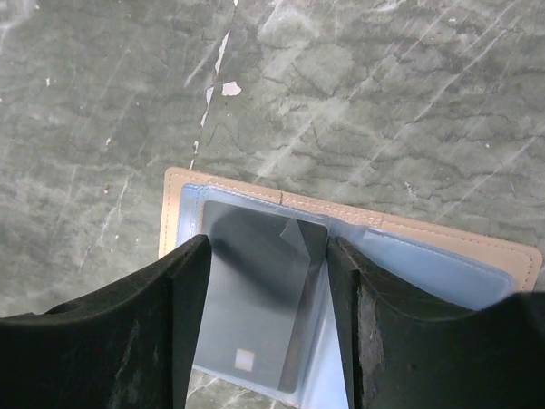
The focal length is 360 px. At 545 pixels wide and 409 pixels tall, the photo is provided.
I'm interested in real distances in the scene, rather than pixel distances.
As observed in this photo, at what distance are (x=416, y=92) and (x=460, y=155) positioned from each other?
1.12 inches

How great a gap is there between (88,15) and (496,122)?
18.6 cm

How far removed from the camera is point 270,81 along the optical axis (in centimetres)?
14.8

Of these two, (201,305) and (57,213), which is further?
(57,213)

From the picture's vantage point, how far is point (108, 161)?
185mm

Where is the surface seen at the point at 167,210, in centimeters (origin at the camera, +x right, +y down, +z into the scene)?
(-5.2, 0.3, 17.9)

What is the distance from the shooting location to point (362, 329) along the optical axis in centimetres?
9.1

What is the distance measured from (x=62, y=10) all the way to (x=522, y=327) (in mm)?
219

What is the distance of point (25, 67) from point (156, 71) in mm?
82

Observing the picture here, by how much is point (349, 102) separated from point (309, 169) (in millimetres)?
31

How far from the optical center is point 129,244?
0.192 m

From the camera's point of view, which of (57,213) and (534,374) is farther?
(57,213)

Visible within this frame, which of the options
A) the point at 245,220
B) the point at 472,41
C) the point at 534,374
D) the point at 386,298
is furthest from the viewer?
the point at 245,220

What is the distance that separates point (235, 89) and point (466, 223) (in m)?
0.109

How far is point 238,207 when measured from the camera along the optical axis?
162mm

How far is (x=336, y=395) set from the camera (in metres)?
0.162

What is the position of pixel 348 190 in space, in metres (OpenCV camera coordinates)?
(0.032, -0.006, 0.147)

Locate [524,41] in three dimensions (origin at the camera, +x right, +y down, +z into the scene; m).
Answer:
(0.085, -0.055, 0.116)

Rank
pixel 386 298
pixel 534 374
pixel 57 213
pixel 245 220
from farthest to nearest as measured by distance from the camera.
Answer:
pixel 57 213 > pixel 245 220 > pixel 386 298 > pixel 534 374

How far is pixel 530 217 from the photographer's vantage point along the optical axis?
12.6cm

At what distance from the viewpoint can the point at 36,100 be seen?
19.3 centimetres

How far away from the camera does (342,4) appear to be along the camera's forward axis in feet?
0.435

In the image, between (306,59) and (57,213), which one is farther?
(57,213)
